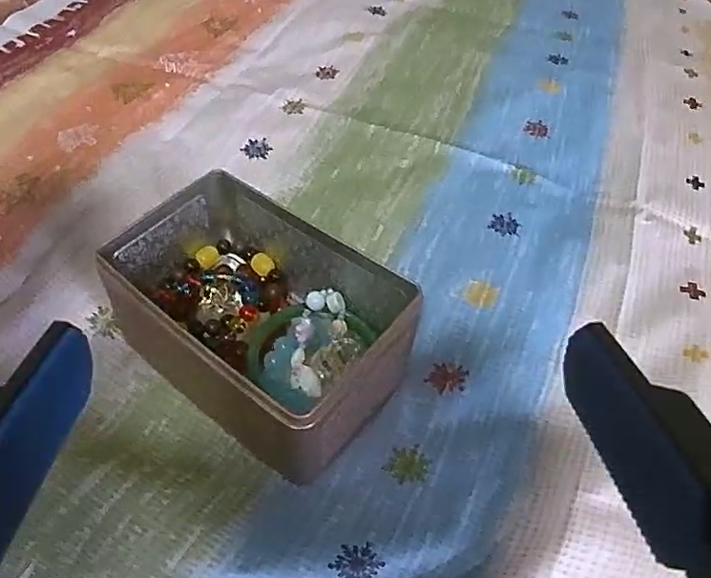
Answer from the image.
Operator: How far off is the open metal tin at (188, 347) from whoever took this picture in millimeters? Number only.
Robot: 251
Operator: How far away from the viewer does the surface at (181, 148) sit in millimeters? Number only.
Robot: 420
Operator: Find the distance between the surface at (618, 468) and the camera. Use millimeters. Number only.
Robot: 93
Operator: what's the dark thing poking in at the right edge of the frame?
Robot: It's one of the gripper's fingers, black and dark blue.
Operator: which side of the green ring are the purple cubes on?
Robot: No purple cubes, the chunky beads are yellow.
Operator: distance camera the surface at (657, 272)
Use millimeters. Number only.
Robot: 358
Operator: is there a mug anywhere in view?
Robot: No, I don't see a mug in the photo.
